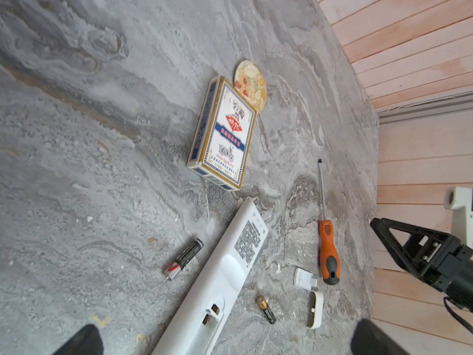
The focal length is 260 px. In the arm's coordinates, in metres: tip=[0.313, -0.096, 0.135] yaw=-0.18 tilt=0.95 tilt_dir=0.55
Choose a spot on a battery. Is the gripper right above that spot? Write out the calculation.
Battery: at (191, 250)
Where the gripper would land: (95, 283)
Gap right in the picture ~ 0.079 m
Gap up in the picture ~ 0.015 m
Picture right, in the arm's axes = (cos(yaw), sin(yaw)) = (cos(-0.18), sin(-0.18)) = (0.984, -0.179)
Picture up, in the arm's axes = (-sin(yaw), cos(yaw)) = (0.179, 0.984)
Move = gap right * picture right + gap up * picture up = 0.079 * (0.984, -0.179) + 0.015 * (0.179, 0.984) = (0.080, 0.001) m
New position = tip + move = (0.313, -0.096) + (0.080, 0.001) = (0.393, -0.095) m
Distance to move = sqrt(0.080**2 + 0.001**2) = 0.080 m
Lined up (within 0.02 m)? 0.080 >= 0.02, so no
